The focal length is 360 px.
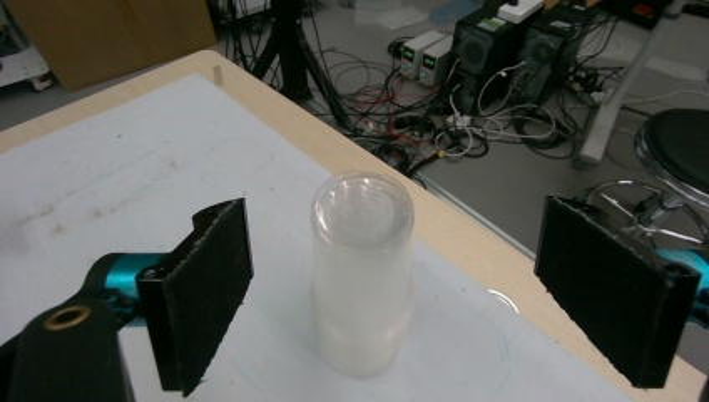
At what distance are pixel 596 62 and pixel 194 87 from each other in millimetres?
1933

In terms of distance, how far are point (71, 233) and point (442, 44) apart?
64.14 inches

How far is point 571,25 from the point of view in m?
1.324

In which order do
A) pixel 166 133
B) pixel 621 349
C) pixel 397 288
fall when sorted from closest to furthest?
pixel 621 349, pixel 397 288, pixel 166 133

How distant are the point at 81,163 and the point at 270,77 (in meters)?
1.267

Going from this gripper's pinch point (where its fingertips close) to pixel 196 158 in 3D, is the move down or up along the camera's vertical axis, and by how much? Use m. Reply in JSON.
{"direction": "up", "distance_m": 0.060}

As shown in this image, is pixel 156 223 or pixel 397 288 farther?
pixel 156 223

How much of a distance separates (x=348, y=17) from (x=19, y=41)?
1626 millimetres

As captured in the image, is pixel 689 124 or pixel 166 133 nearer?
pixel 166 133

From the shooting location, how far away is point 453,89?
152.3 centimetres

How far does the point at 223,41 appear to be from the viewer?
6.419 feet

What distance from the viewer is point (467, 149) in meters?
1.422

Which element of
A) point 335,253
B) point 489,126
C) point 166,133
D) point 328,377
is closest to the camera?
point 335,253

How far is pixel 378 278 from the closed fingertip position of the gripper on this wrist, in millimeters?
76

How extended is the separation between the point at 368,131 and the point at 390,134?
3.50 inches

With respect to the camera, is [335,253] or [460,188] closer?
[335,253]

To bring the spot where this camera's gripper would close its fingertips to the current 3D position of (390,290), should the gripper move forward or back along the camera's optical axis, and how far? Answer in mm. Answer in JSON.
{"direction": "forward", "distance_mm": 82}

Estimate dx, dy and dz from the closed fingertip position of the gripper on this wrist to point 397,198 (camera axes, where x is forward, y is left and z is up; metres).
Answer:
(0.061, -0.012, 0.007)

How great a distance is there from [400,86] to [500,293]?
1.492 metres

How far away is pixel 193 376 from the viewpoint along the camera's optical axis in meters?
0.070

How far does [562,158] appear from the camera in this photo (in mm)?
1400

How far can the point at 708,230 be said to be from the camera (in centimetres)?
109.4

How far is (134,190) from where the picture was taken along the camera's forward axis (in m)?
0.423

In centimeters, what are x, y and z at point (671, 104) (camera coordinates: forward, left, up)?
(158.1, -139.0, 41.9)

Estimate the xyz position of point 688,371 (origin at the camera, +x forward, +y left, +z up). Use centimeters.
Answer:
(30.7, -28.3, -14.5)

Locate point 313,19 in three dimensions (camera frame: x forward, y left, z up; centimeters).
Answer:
(202.9, 22.8, 101.4)

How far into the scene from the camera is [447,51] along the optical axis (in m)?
1.609
